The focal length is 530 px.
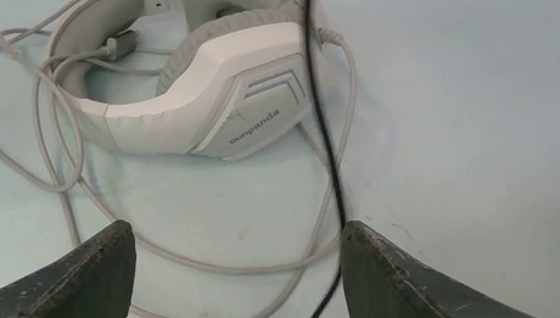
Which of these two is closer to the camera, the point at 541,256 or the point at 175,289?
the point at 175,289

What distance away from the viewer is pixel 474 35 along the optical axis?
1.782 feet

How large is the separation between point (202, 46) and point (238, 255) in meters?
0.129

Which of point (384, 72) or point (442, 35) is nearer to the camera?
point (384, 72)

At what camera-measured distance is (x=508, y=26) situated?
568 millimetres

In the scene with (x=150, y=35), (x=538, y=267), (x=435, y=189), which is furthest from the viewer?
(x=150, y=35)

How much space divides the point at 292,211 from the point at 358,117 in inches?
4.58

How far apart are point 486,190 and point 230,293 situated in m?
0.208

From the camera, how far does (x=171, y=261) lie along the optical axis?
0.313m

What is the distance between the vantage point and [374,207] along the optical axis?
0.366 meters

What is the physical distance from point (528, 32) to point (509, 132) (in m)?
0.174

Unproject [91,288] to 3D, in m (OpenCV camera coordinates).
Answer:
(-0.038, 0.026, 0.103)

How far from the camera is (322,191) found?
0.370m

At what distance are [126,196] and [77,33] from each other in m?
0.142

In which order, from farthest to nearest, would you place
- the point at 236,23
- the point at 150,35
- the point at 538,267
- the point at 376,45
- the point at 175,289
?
1. the point at 376,45
2. the point at 150,35
3. the point at 538,267
4. the point at 236,23
5. the point at 175,289

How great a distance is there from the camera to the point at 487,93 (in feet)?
1.574

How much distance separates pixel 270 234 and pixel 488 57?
31.1 centimetres

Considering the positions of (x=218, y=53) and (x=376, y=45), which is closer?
(x=218, y=53)

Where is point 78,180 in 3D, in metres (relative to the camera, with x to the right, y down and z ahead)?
(-0.128, 0.014, 0.323)

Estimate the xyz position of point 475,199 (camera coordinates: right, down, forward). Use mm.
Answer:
(139, 29, 387)

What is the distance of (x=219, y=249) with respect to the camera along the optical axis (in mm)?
325

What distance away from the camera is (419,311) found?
85 mm

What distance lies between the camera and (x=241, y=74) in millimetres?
314
